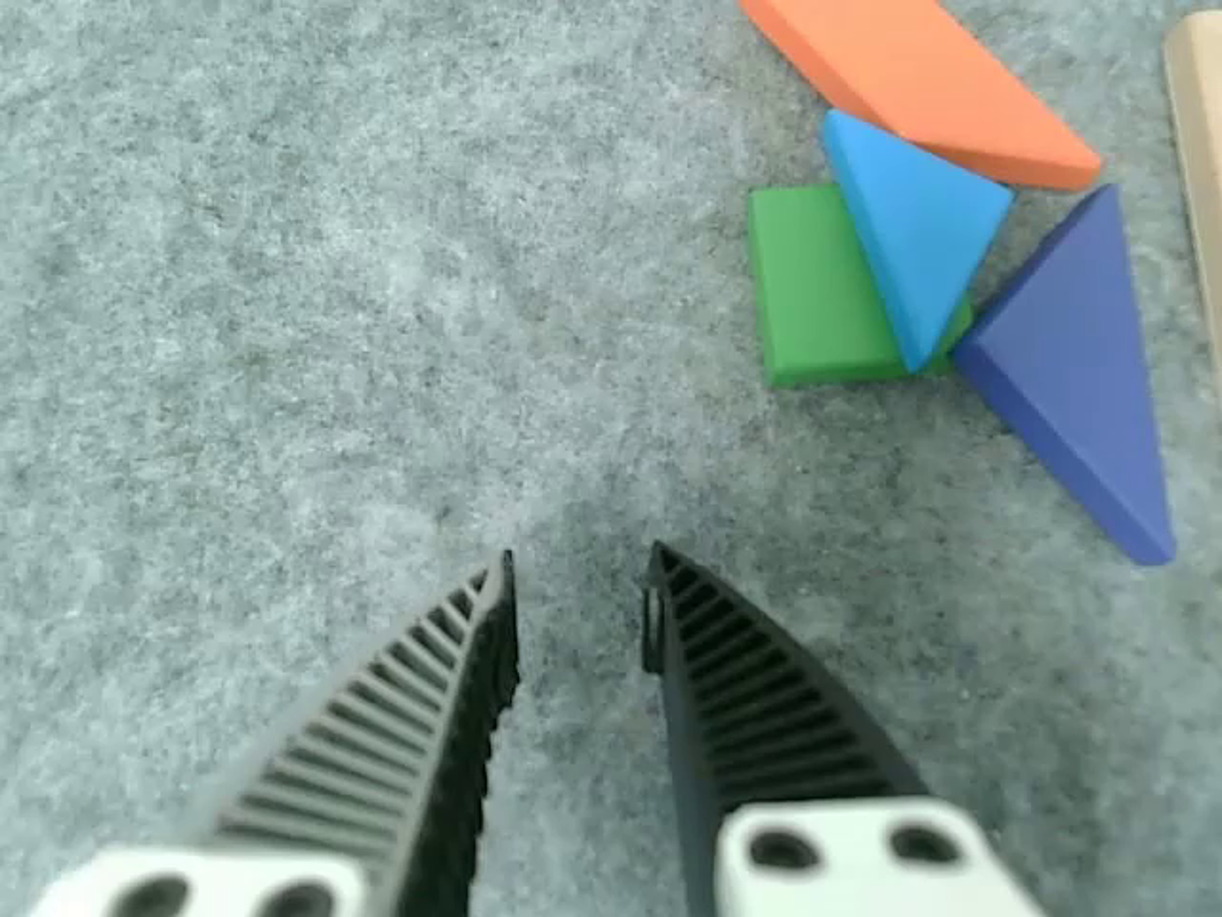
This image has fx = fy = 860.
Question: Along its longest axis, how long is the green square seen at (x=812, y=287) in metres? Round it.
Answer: 0.03 metres

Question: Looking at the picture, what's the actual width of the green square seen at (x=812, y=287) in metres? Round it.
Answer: 0.02 metres

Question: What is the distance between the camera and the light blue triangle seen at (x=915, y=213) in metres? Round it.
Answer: 0.14 metres

